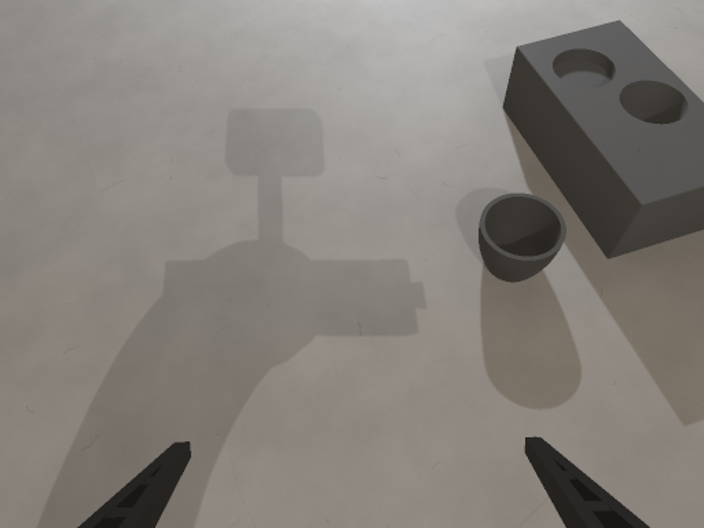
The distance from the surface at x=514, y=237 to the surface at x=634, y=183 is 76 mm.
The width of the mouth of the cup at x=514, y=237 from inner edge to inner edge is 44 mm.
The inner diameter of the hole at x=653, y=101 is 41 mm.
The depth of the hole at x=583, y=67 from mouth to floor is 9 mm.
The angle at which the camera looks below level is 57 deg.
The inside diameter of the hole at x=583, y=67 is 41 mm.
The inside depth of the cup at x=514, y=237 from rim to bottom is 32 mm.
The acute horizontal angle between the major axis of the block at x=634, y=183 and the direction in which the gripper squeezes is 73 deg.
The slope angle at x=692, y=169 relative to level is 0 deg.
